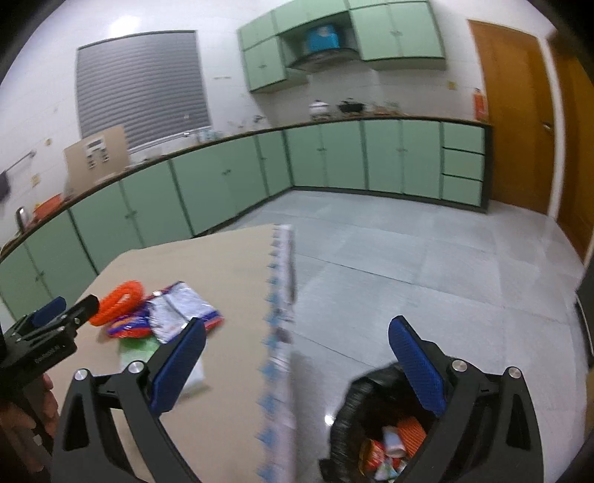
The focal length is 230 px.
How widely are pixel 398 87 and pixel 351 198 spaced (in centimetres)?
140.7

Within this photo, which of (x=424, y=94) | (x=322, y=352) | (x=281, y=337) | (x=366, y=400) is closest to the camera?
(x=281, y=337)

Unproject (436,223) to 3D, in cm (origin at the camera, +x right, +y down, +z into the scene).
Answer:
(103.7, -22.4, 147.1)

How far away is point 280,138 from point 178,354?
2652 mm

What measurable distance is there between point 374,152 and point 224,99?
6.118 feet

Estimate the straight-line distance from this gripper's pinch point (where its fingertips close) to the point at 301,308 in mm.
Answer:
896

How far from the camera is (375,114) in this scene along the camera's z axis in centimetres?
177.8

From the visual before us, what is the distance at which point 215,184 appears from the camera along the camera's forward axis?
6.047 ft

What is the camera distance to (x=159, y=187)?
1.46m

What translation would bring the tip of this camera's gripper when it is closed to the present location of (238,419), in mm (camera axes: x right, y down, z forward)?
(-56, 116, 35)

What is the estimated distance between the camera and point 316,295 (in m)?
1.06

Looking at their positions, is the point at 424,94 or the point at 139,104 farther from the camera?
the point at 424,94

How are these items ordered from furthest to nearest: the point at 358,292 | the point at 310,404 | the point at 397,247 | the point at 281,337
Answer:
the point at 397,247 → the point at 358,292 → the point at 310,404 → the point at 281,337

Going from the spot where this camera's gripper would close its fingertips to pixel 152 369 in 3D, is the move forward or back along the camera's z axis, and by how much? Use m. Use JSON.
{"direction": "back", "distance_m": 0.066}

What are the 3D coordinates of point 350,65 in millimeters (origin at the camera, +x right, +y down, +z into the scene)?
(608, -2169, 1925)

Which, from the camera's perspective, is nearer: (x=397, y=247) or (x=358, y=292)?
(x=358, y=292)

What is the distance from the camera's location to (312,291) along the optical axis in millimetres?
1094

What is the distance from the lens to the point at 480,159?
1.30 m

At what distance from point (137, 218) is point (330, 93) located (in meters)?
2.48

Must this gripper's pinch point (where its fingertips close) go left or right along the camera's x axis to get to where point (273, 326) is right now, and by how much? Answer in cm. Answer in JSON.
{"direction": "left", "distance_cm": 3.0}

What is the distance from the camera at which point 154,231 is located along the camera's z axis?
4.963ft

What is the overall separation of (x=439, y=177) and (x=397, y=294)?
4.340 ft

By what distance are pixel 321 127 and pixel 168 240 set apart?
1.79 meters

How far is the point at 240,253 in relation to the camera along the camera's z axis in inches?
16.82

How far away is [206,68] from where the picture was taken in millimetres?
1840

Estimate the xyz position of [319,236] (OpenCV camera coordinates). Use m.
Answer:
(0.145, -0.117, 1.576)

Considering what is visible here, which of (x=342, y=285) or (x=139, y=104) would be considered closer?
(x=342, y=285)
